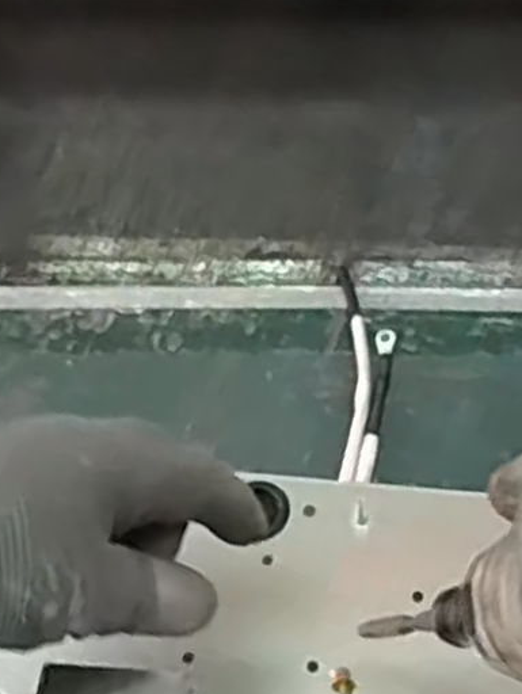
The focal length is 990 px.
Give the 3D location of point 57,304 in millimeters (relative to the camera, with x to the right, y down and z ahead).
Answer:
(-142, -30, 697)

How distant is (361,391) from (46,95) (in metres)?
0.385

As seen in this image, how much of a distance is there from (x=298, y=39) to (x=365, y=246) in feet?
0.745

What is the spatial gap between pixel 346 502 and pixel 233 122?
406 mm

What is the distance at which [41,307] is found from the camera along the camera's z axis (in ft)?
2.282

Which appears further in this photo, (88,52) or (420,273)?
(88,52)

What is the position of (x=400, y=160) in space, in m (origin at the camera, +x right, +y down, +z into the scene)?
(0.106, -0.142, 0.745)

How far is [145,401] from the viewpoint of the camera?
645 mm

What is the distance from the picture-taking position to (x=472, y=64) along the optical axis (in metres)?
0.814

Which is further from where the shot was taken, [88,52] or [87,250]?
[88,52]

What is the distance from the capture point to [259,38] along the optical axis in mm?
829

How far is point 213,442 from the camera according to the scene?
626 millimetres

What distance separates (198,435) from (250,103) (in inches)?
11.72

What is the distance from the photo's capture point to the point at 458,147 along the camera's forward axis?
0.748 metres

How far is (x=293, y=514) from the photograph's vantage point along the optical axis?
1.507 ft

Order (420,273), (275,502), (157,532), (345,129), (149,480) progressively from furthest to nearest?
(345,129) > (420,273) > (275,502) > (157,532) > (149,480)

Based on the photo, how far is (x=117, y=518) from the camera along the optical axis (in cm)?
31.6

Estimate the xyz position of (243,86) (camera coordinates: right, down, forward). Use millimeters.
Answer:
(-14, -210, 793)

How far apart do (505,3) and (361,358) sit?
1.438 ft

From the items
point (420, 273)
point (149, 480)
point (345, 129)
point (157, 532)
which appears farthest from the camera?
point (345, 129)

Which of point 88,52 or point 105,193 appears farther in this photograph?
point 88,52

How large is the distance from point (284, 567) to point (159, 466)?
0.145 metres

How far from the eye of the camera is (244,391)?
0.648m
